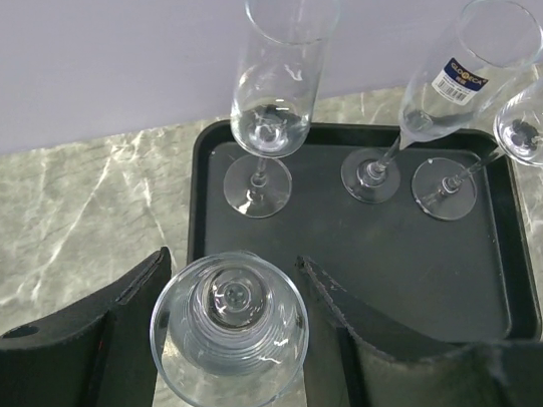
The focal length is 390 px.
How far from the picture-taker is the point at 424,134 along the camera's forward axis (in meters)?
0.313

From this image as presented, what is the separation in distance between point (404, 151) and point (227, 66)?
22.1 cm

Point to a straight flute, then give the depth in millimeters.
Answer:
(272, 82), 232 millimeters

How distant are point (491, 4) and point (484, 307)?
293 mm

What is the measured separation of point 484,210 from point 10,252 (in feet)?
1.646

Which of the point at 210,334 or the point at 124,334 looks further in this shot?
the point at 210,334

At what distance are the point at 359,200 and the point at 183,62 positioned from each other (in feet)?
0.746

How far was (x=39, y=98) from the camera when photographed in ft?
1.139

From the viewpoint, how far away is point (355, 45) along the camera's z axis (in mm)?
394

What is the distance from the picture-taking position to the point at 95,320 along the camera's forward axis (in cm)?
7.5

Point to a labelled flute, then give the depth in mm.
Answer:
(453,73), 243 mm

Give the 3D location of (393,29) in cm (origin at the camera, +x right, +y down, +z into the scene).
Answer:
(11.8, -16.8, 38.8)

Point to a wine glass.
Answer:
(534, 123)

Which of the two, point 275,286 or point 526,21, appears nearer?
point 275,286

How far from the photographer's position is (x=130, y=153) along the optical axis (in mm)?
421

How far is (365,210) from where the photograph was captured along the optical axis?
428 mm

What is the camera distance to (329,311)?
0.304ft

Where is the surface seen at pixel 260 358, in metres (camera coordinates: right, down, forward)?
(-0.003, 0.047, 0.117)

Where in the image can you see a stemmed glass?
[229, 329]

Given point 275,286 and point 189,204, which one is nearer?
point 275,286

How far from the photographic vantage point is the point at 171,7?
295 millimetres
